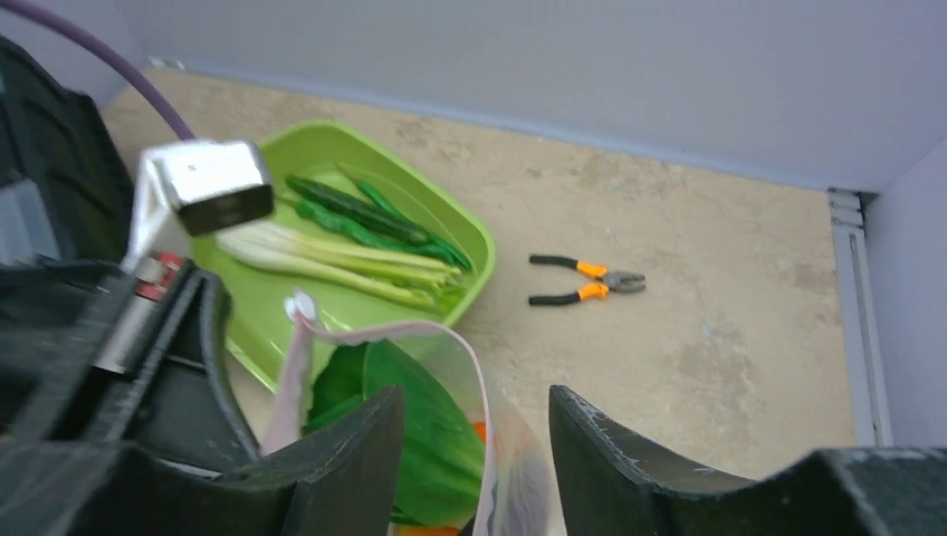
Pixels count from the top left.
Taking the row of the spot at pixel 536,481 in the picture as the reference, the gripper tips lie above it.
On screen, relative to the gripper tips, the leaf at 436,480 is lower.
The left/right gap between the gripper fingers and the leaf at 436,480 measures 0.02 m left.
